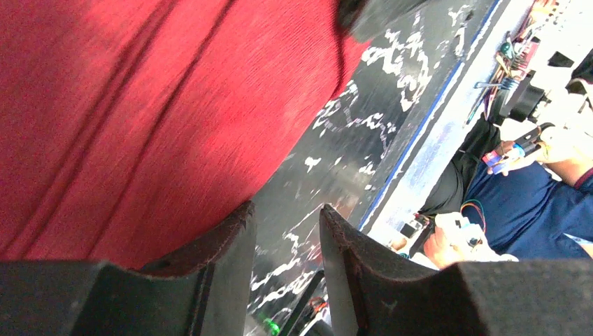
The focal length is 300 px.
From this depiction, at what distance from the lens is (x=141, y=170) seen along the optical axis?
8.3 centimetres

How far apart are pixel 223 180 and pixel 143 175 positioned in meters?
0.032

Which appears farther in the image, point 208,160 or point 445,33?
point 445,33

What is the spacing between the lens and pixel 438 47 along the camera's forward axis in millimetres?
245

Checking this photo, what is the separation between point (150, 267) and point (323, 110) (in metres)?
0.117

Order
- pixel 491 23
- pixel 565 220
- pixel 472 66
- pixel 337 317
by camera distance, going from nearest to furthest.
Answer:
pixel 337 317 → pixel 491 23 → pixel 472 66 → pixel 565 220

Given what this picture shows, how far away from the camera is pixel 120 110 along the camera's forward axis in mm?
70

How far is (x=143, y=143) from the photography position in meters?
0.079

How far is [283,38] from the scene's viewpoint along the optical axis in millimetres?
97

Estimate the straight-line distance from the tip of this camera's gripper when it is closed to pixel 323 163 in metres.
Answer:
0.057

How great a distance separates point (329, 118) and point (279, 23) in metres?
0.083

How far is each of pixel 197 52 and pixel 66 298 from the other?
6.3cm

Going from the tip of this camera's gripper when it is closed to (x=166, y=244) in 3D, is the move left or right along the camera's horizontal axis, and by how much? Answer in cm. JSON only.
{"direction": "left", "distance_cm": 4.2}

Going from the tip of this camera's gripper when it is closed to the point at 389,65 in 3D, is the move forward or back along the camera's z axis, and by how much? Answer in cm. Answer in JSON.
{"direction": "forward", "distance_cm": 4.5}

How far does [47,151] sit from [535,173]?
1.209 metres

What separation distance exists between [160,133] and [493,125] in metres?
1.228

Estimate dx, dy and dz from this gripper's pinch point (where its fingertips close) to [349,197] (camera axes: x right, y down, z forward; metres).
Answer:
(0.055, 0.006, 0.125)

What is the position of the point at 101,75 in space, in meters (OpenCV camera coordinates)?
(-0.041, -0.021, 0.065)

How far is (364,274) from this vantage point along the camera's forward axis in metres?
0.065

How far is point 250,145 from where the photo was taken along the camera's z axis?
11.2cm

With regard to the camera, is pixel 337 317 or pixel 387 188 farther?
pixel 387 188

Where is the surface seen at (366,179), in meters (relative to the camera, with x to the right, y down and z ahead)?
(0.072, 0.008, 0.286)

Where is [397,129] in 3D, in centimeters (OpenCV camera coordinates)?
(9.8, -3.8, 27.9)

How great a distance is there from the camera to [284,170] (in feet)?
0.532

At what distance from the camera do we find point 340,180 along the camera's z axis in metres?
0.237

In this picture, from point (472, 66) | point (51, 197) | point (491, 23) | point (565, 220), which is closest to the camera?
point (51, 197)

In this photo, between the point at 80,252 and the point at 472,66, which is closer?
the point at 80,252
